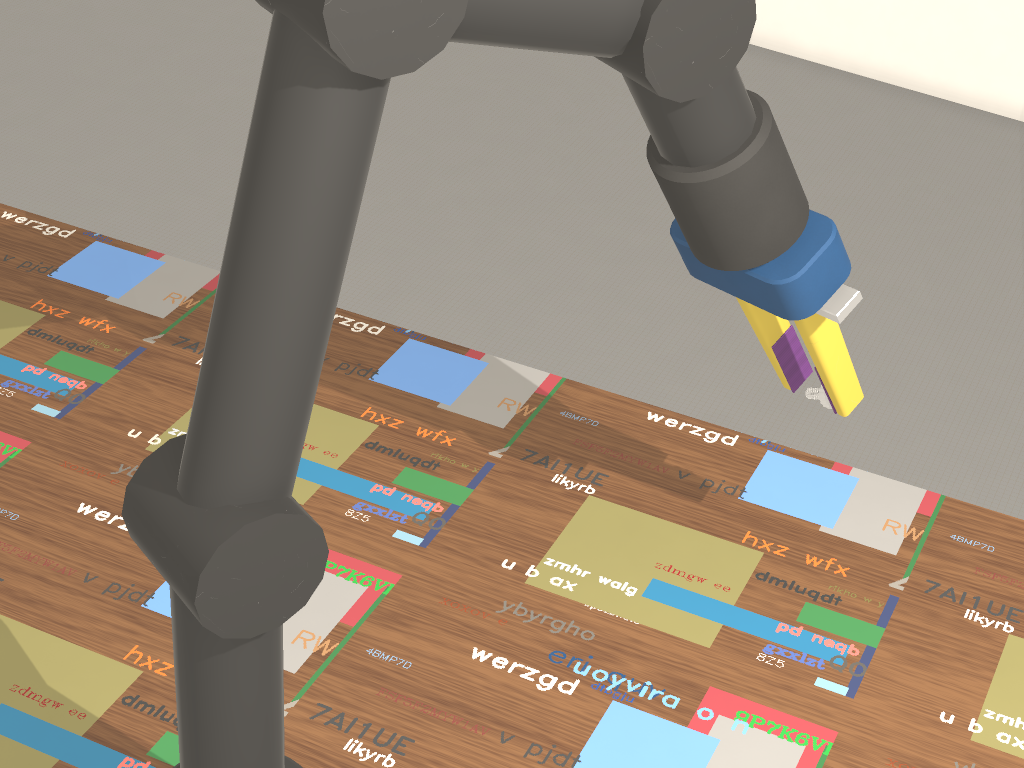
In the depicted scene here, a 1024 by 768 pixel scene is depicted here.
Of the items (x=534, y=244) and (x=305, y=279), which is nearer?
(x=305, y=279)

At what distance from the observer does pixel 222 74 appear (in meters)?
3.52

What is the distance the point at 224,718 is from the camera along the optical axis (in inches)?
28.69

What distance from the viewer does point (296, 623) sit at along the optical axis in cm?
93.5

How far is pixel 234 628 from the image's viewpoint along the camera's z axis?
0.69m

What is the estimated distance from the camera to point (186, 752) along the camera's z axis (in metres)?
0.75

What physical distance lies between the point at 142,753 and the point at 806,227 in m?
0.39

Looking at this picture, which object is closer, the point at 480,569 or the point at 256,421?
the point at 256,421

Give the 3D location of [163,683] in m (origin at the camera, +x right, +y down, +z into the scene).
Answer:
(-0.171, 0.147, 0.893)

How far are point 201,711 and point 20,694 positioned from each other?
0.626 feet

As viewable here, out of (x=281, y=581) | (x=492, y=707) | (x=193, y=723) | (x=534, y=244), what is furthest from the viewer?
(x=534, y=244)

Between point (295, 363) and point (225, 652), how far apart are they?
131mm

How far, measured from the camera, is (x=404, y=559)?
3.225 ft

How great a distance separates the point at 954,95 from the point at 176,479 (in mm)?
3158

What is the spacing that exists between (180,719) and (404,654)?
193 mm

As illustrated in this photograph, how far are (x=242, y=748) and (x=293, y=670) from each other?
16.7 cm

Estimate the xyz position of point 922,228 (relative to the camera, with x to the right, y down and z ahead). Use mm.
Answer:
(718, -272, 3177)

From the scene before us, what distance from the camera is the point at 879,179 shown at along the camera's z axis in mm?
3324

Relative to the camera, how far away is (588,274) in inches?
117.15

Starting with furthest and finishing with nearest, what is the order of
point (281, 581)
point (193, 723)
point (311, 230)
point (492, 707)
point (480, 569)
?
1. point (480, 569)
2. point (492, 707)
3. point (193, 723)
4. point (281, 581)
5. point (311, 230)

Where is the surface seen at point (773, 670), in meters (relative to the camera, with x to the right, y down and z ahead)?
(0.134, 0.146, 0.928)

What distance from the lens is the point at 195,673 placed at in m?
0.72
